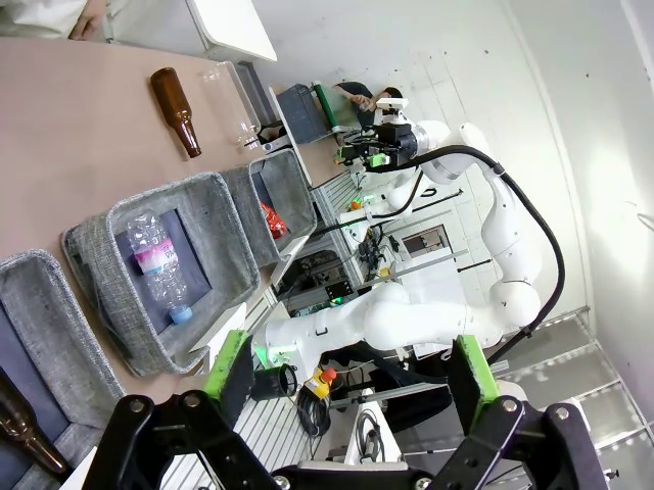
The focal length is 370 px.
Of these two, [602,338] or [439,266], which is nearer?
[439,266]

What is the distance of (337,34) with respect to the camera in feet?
9.56

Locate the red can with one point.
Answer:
(271, 219)

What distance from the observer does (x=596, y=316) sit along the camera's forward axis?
3.07m

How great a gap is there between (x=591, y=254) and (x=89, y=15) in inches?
154.13

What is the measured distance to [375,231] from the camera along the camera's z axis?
245.0 cm

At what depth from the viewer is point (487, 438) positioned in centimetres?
8.2

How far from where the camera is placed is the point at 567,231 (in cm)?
314.0

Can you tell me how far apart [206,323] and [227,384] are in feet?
1.65

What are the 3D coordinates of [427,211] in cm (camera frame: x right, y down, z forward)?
(91.7, -35.2, 328.3)

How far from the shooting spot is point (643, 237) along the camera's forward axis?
2.00 meters

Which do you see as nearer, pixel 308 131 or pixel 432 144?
pixel 432 144

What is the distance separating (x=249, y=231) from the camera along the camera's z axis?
73.8 cm

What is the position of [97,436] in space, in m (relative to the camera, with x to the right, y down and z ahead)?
(-0.254, 0.206, 0.318)

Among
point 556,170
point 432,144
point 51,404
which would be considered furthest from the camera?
point 556,170

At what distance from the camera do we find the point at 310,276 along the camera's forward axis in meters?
2.46

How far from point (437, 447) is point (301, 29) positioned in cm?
382.6

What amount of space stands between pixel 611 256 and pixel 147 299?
3432 millimetres
